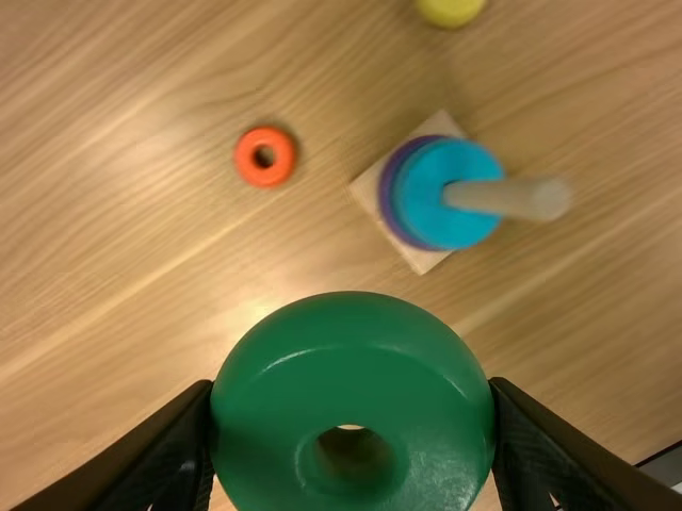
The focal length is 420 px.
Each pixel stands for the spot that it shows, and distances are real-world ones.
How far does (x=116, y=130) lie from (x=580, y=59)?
34.0cm

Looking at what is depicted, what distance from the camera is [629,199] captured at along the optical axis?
1.029 ft

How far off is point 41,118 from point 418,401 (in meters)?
0.35

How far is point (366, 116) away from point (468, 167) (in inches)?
4.02

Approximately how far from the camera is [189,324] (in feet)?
1.07

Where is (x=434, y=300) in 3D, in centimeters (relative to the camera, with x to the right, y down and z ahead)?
(7.0, 3.7, 32.5)

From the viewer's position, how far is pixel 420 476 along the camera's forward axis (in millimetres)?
76

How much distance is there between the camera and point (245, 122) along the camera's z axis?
302 millimetres

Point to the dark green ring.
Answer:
(320, 383)

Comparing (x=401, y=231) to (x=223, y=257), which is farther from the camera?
(x=223, y=257)

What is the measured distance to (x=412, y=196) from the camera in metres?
0.23

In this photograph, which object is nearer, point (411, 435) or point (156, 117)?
point (411, 435)

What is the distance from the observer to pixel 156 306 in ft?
1.06

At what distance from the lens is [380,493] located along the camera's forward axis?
0.259 feet

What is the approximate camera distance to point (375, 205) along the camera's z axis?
29.2 cm

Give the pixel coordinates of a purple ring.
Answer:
(386,200)

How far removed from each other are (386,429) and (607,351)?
33.3 centimetres

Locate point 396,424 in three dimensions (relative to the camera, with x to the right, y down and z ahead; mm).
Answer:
(9, 30, 74)
